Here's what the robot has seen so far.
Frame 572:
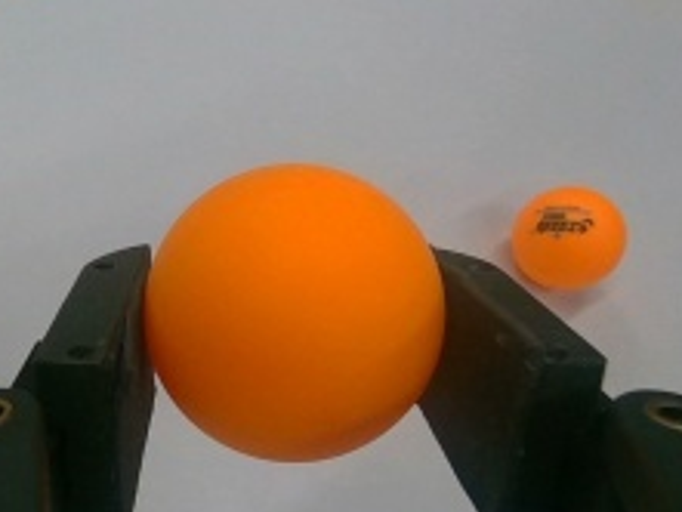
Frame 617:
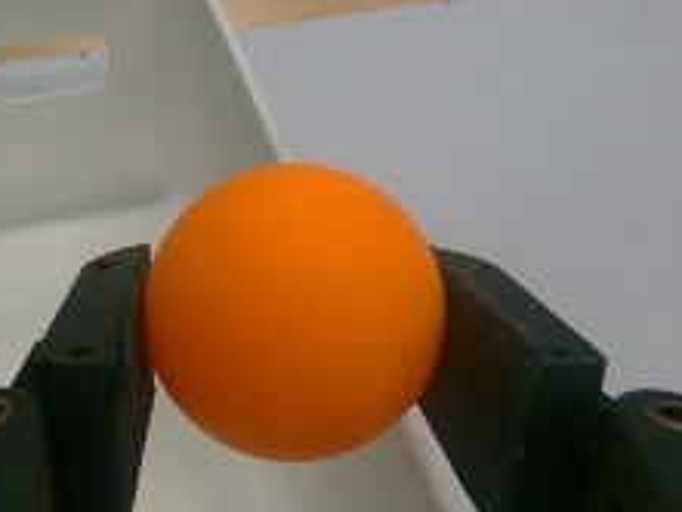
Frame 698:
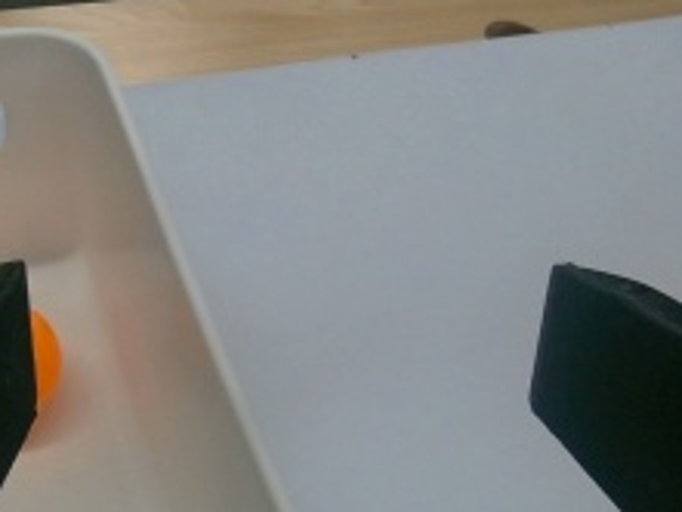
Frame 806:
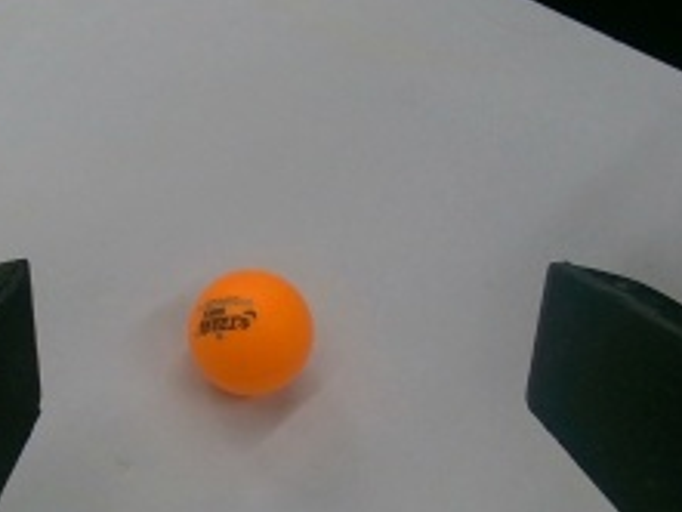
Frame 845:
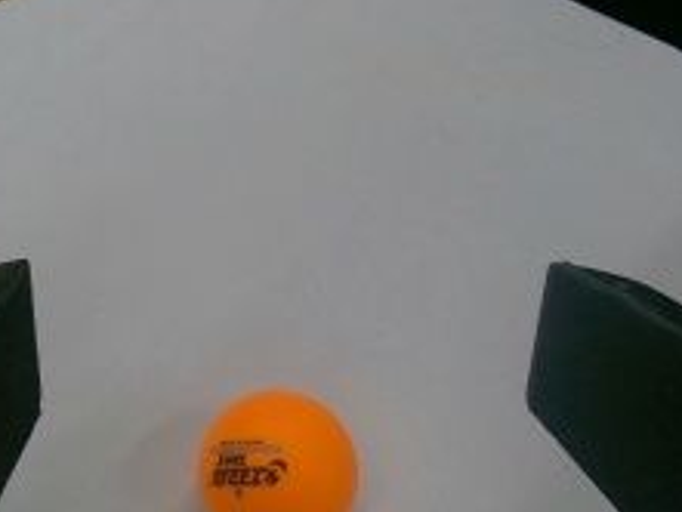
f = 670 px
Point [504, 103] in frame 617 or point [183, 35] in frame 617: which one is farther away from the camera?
point [504, 103] in frame 617
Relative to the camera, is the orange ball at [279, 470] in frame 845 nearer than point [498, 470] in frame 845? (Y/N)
Y
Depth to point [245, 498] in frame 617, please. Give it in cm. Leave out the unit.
20.9
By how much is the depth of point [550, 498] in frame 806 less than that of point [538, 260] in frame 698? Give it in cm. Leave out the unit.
10.6
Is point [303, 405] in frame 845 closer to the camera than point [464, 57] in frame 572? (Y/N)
Y
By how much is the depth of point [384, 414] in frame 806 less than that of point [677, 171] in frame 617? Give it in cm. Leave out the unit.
11.5
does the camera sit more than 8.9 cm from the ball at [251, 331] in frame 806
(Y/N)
Y
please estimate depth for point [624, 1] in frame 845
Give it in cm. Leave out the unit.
47.2
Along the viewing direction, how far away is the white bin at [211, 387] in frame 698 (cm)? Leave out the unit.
14.8
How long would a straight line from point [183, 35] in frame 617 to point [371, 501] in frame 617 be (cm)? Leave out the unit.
14.9
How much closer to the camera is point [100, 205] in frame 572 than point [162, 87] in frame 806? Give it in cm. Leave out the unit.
6.2
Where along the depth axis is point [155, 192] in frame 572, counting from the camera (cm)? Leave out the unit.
26.6
